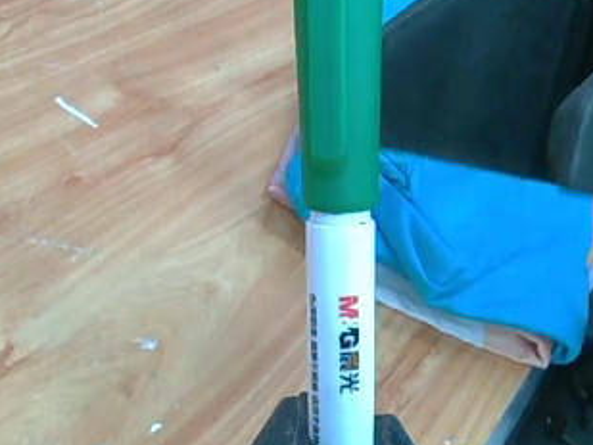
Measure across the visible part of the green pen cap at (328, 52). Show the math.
Physical span ≈ 1.1 cm
Opposite edges: (296, 52), (380, 52)
Span in the image = 380 - 296 = 84 px
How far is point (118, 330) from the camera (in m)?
0.358
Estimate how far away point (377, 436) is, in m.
0.124
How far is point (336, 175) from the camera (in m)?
0.098
